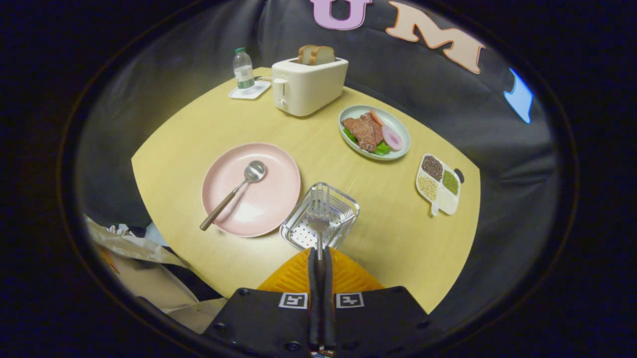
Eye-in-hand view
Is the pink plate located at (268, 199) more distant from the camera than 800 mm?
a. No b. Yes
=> a.
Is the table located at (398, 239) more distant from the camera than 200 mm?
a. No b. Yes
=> b.
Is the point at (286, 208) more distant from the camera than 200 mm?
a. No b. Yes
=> b.
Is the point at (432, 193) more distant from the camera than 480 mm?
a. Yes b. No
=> b.
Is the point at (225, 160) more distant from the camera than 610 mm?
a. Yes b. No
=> b.
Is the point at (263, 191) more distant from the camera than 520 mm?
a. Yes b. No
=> b.
